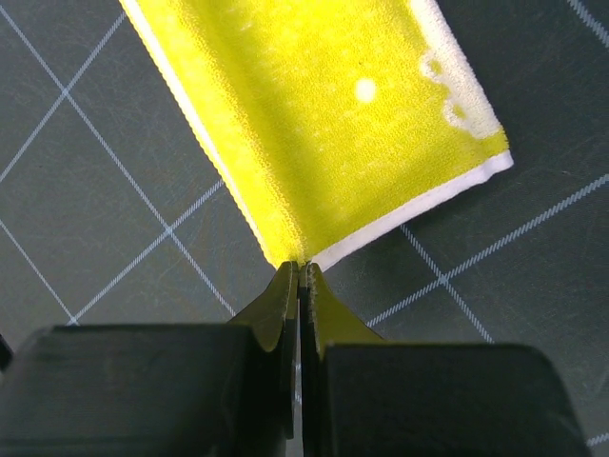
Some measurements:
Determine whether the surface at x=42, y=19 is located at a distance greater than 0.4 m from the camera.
no
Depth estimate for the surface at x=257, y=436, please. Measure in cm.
That's 5.4 cm.
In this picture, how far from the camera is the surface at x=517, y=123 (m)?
It's about 0.159 m away.
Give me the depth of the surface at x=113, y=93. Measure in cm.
It's 21.2 cm away.
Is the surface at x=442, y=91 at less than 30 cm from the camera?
yes
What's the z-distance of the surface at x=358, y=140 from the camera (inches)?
Its depth is about 6.4 in.
